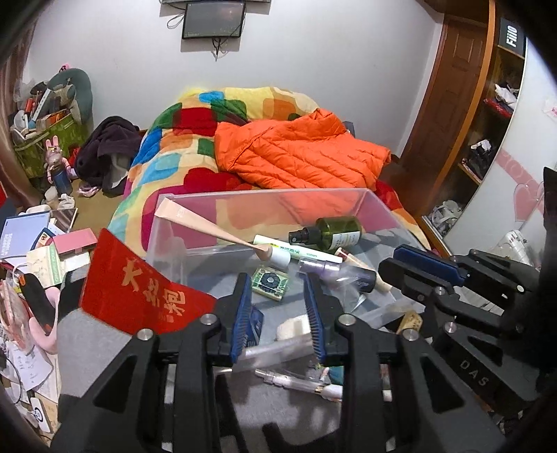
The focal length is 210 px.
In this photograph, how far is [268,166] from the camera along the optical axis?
0.507 metres

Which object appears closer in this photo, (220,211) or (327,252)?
(220,211)

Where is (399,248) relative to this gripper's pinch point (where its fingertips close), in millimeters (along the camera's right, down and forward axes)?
(91, -17, 11)

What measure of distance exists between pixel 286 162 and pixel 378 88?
1.808 meters

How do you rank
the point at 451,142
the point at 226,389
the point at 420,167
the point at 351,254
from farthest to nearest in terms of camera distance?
the point at 420,167, the point at 451,142, the point at 351,254, the point at 226,389

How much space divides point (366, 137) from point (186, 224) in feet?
7.392

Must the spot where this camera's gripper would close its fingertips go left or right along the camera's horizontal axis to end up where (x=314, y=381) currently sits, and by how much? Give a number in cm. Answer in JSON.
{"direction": "right", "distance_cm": 3.0}

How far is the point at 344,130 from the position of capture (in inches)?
26.04

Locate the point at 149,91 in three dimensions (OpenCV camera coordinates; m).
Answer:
(-0.945, -0.977, 1.133)

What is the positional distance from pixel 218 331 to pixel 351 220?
0.230 m

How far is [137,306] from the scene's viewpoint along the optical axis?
93 millimetres

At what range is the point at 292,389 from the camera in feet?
0.464

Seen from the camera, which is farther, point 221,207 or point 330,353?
point 221,207

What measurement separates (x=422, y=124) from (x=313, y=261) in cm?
240.2

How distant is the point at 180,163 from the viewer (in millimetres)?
523

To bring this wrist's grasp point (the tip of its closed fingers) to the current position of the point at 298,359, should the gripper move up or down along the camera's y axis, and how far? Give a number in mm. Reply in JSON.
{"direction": "down", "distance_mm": 85}

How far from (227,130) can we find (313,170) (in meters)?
0.307

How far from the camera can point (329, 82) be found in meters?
1.469

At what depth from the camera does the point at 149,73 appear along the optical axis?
1026 mm

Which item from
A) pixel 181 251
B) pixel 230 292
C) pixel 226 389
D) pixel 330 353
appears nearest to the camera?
pixel 330 353

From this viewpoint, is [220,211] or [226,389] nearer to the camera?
[226,389]

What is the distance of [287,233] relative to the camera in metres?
0.269

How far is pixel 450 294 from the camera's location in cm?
9.0

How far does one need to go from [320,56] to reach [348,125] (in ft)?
2.088

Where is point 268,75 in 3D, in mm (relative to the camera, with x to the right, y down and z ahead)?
(-76, -1136, 1335)

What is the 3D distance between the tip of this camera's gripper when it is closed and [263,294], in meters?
0.087

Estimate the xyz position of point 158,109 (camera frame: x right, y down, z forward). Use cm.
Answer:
(-90.5, -87.5, 126.0)
